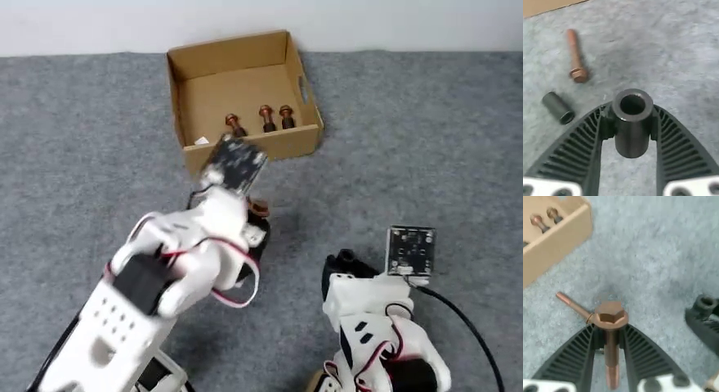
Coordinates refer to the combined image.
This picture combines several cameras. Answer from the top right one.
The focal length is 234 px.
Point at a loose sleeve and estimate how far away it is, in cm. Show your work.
Location: (559, 107)
Edges: (545, 94), (571, 121)
Apparent size = √((571 − 545)² + (121 − 94)²) = 37 px
Actual size ≈ 3.8 cm
Distance = focal length × actual size ÷ apparent size = 234 × 3.8 ÷ 37 = 24.0 cm
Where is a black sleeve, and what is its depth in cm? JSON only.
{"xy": [632, 107], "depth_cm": 11.3}
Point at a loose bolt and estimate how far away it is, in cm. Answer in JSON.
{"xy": [575, 57], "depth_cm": 26.5}
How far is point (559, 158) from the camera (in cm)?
8.2
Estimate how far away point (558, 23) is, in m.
0.305
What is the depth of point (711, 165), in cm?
8.3
